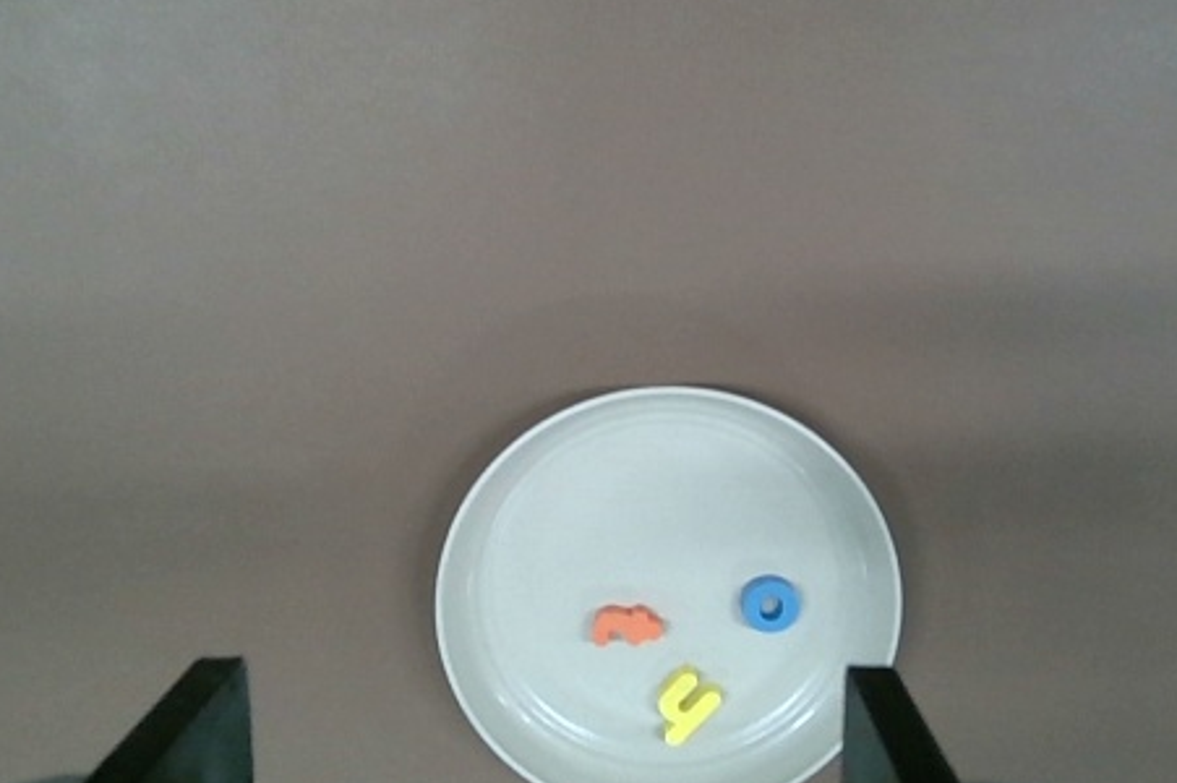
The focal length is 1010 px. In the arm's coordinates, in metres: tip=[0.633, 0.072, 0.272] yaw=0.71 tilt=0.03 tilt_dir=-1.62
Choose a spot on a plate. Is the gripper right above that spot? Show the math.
Plate: at (625, 661)
Spot straight below the gripper: (604, 370)
Error right in the image ≈ 0.007 m
Error up in the image ≈ -0.133 m
Image right, in the arm's axes = (cos(yaw), sin(yaw)) = (cos(0.71), sin(0.71)) = (0.758, 0.652)
Image up, in the arm's axes = (-sin(yaw), cos(yaw)) = (-0.652, 0.758)
Move = error right × image right + error up × image up = 0.007 × (0.758, 0.652) + (-0.133) × (-0.652, 0.758) = (0.092, -0.096) m
Target = tip + move = (0.633, 0.072) + (0.092, -0.096) = (0.725, -0.024) m
Distance to move = √(0.092² + (-0.096)²) = 0.133 m
Lined up (within 0.02 m)? 0.133 ≥ 0.02, so no
